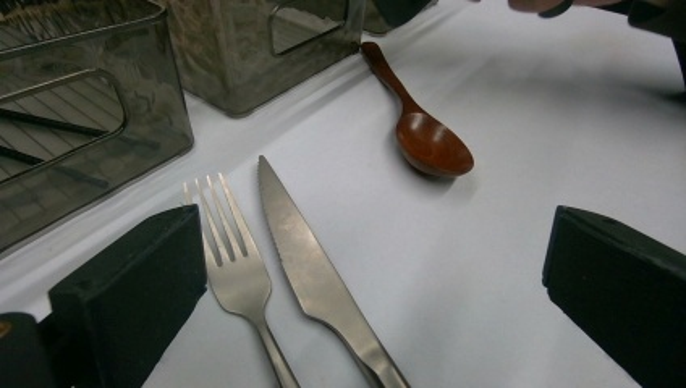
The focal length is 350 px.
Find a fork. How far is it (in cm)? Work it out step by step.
Position in the image: (238, 277)
Opposite edges: (213, 292), (268, 277)
Apparent size = √((268 - 213)² + (292 - 277)²) = 57 px
Actual size ≈ 2.3 cm
Depth = focal length × actual size / apparent size = 350 × 2.3 / 57 = 14.1 cm
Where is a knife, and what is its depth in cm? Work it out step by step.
Position in the image: (324, 298)
Opposite edges: (296, 294), (335, 270)
Apparent size = √((335 - 296)² + (294 - 270)²) = 46 px
Actual size ≈ 2.0 cm
Depth = focal length × actual size / apparent size = 350 × 2.0 / 46 = 15.2 cm
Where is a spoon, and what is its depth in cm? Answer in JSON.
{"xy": [434, 149], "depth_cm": 20.5}
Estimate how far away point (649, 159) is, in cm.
24.2
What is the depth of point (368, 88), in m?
0.28
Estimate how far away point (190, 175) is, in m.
0.20
